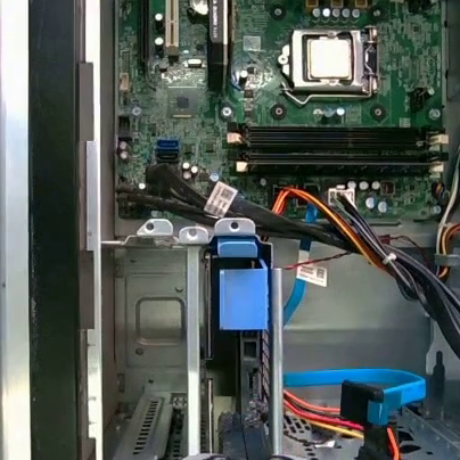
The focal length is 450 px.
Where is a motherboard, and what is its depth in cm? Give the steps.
Location: (263, 84)
Edges: (118, 99), (442, 99)
Apparent size = 442 − 118 = 324 px
Real size ≈ 24.3 cm
Depth = focal length × real size / apparent size = 450 × 24.3 / 324 = 33.8 cm
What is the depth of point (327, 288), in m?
0.354
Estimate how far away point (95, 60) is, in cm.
18.2
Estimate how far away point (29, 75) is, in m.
0.175
